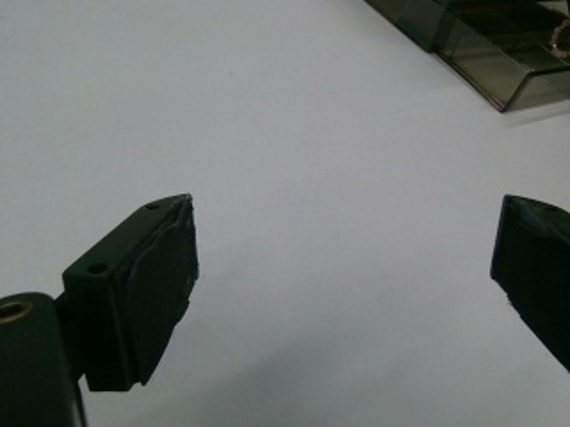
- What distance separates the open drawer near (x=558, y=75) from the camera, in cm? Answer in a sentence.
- From the lens, the open drawer near (x=558, y=75) is about 24.4 cm away.
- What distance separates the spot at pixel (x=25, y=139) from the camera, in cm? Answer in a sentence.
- From the lens, the spot at pixel (x=25, y=139) is about 18.1 cm away.
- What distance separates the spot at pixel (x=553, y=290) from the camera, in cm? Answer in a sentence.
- From the lens, the spot at pixel (x=553, y=290) is about 7.3 cm away.
